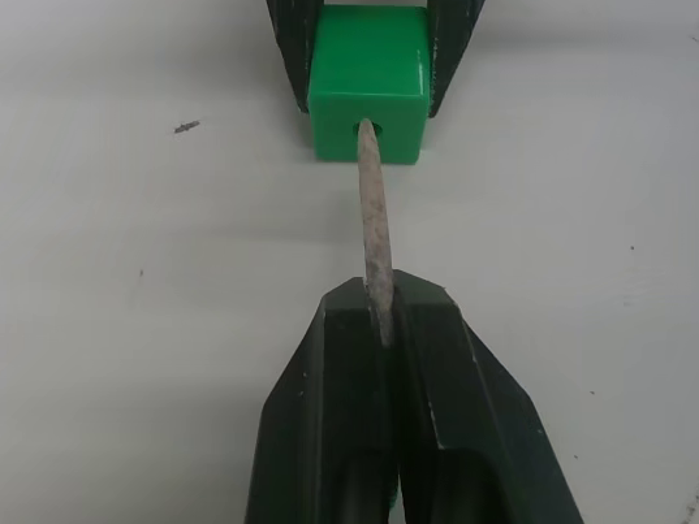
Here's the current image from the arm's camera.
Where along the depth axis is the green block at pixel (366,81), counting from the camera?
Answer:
12.0 cm
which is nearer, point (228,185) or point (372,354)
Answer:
point (372,354)
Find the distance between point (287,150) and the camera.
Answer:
14.3 cm
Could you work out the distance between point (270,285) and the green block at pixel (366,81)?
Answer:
5.4 cm
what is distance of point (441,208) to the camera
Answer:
13.5 cm
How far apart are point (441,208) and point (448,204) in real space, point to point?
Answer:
0.2 cm
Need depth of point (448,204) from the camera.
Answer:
13.5 cm
